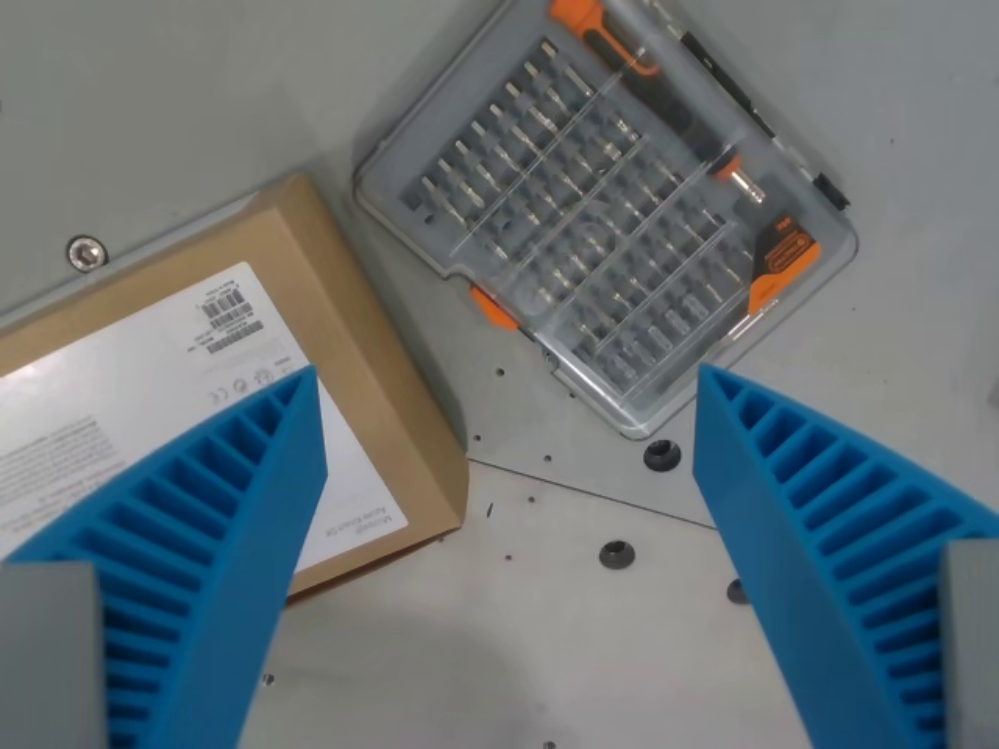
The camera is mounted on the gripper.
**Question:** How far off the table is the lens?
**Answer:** 39.6cm

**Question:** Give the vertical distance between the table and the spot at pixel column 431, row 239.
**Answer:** 1.8cm

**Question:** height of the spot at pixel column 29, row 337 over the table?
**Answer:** 6.2cm

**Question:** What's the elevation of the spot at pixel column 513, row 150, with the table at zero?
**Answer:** 1.6cm

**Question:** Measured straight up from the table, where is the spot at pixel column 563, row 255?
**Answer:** 1.9cm

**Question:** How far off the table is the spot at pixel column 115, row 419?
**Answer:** 6.2cm

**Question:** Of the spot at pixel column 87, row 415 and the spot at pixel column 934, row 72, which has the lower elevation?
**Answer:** The spot at pixel column 934, row 72

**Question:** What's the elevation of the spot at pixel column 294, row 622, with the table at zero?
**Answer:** 0.0cm

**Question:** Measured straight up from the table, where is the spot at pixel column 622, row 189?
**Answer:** 1.8cm

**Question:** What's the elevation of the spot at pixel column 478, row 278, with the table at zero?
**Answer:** 1.9cm

